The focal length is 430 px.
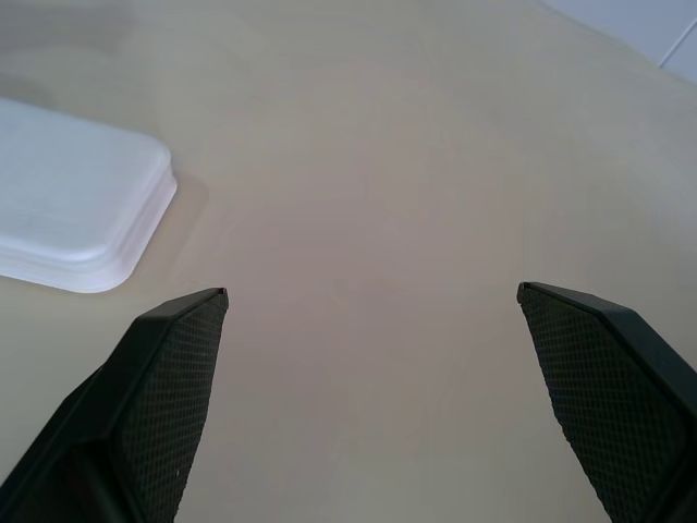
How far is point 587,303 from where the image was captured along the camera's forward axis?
7.8cm

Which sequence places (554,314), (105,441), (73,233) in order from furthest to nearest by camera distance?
1. (73,233)
2. (554,314)
3. (105,441)

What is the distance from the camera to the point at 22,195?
0.562ft

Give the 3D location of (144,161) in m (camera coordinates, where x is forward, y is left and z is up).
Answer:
(0.195, 0.091, 0.045)

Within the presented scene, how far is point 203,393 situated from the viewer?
85 millimetres

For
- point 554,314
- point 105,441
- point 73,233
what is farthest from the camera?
point 73,233

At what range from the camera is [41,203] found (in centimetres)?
17.1

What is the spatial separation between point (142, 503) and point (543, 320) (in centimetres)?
8.1

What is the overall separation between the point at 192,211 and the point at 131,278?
46 mm

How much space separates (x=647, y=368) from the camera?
6.2 cm

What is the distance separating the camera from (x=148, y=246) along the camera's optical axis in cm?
20.8

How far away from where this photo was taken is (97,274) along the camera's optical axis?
174 mm

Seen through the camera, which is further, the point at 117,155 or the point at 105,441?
the point at 117,155

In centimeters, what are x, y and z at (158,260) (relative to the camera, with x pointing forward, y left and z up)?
(20.4, 8.8, 0.0)

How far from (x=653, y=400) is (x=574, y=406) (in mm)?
20

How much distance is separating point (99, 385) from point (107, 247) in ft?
0.412

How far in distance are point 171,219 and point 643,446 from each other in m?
0.209

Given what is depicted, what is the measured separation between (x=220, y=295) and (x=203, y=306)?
0.013m

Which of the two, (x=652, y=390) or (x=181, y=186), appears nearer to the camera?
(x=652, y=390)

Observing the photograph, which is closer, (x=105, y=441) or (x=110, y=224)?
(x=105, y=441)

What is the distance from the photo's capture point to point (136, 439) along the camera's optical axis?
6.0 cm

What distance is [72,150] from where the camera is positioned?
0.189m

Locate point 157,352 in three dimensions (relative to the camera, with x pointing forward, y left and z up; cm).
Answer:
(6.6, 2.9, -1.4)
